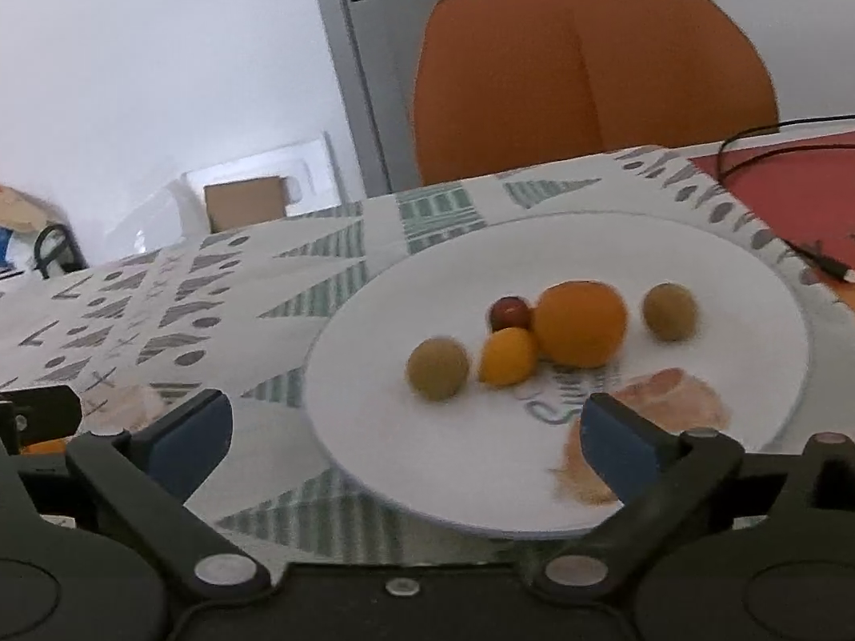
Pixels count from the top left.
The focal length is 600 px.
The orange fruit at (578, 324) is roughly 0.041 m across.
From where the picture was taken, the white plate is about 0.223 m away.
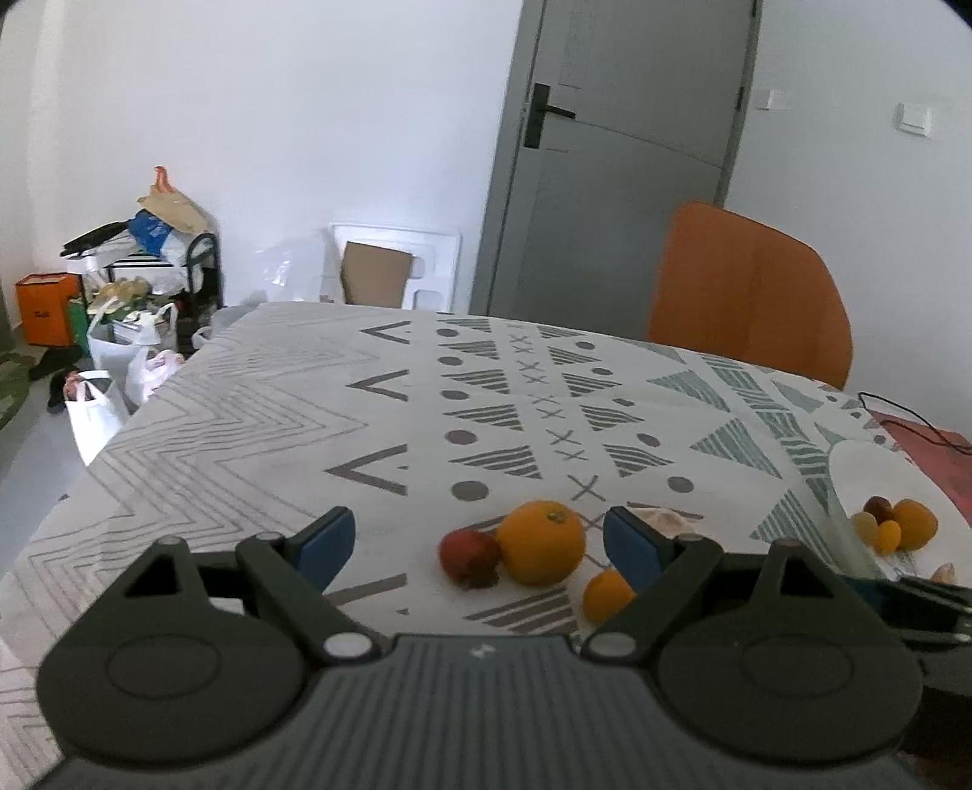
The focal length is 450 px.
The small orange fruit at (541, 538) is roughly 0.037 m across.
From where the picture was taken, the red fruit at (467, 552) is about 0.180 m away.
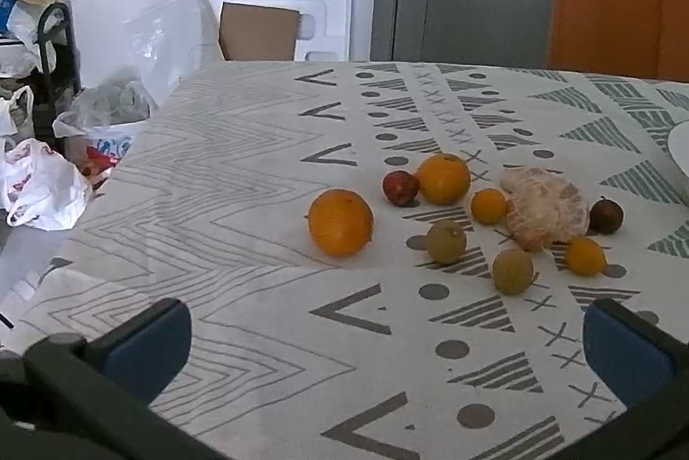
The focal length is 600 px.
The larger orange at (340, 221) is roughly 0.041 m across.
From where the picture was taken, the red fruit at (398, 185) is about 0.424 m away.
